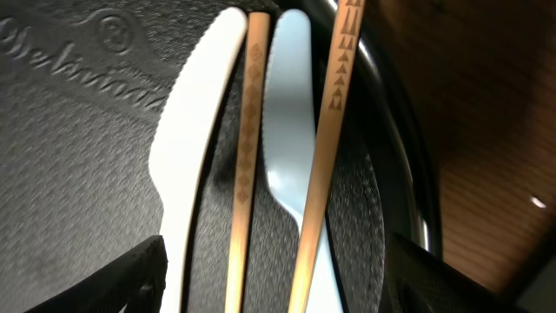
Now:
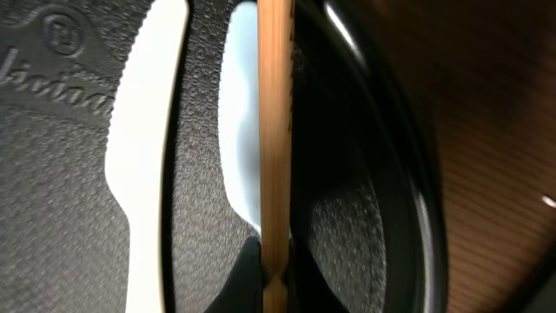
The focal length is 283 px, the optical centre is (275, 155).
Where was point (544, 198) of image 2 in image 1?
[532, 198]
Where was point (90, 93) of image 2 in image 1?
[133, 87]
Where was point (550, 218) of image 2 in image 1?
[537, 218]
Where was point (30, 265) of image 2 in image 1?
[58, 243]
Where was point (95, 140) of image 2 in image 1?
[132, 129]
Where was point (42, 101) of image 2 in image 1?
[89, 91]
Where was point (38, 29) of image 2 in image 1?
[95, 28]
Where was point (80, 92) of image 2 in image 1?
[124, 85]
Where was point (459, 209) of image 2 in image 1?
[454, 205]
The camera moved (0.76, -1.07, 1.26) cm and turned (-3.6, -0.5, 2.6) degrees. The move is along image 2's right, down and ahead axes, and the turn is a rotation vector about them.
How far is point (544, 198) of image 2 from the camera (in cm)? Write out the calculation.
In image 1: (532, 198)
Lens distortion: small
With the camera's turn undone = (532, 198) rotated by (3.6, 0.5, -2.6) degrees = (536, 168)
Parallax in y = 168 - 198 = -30 px
Pixels from centre = 168 - 155 = 13 px
Depth = (focal length * move down - pixels from centre * move ahead) / parallax = (283 * (-1.07) - 13 * 1.26) / (-30) = (-302.81 - 16.38) / (-30) = -319.19 / (-30) = 10.6 cm
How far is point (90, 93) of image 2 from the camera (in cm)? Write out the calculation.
In image 1: (133, 87)
Lens distortion: small
With the camera's turn undone = (133, 87) rotated by (3.6, 0.5, -2.6) degrees = (130, 75)
Parallax in x = 130 - 90 = 40 px
Pixels from centre = 130 - 275 = -145 px
Depth = (focal length * move right - pixels from centre * move ahead) / parallax = (283 * 0.76 - (-145) * 1.26) / 40 = (215.08 - (-182.7)) / 40 = 397.78 / 40 = 9.9 cm
